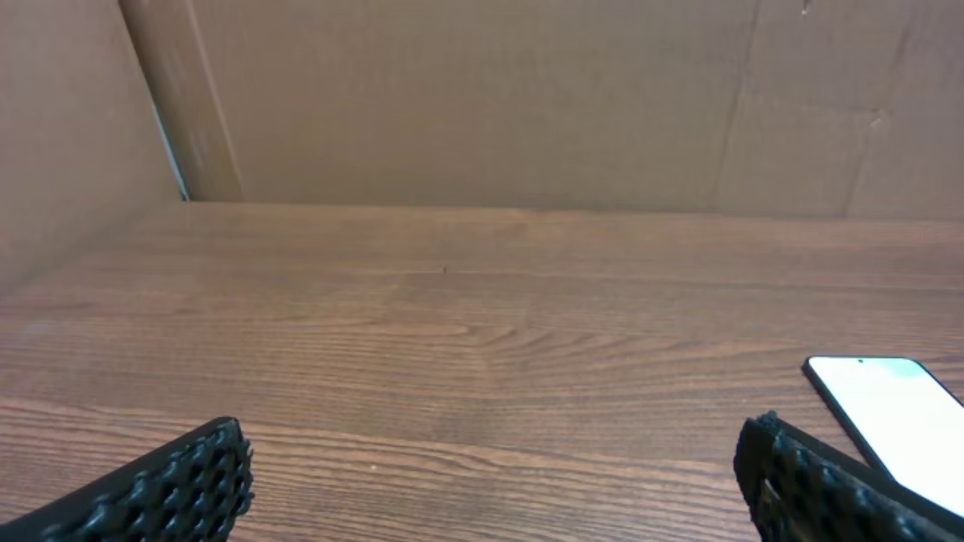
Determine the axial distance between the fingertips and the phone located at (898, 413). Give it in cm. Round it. 16 cm along the approach axis.
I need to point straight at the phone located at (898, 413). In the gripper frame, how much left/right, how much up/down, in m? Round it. You'd move 0.26 m right and 0.14 m down.
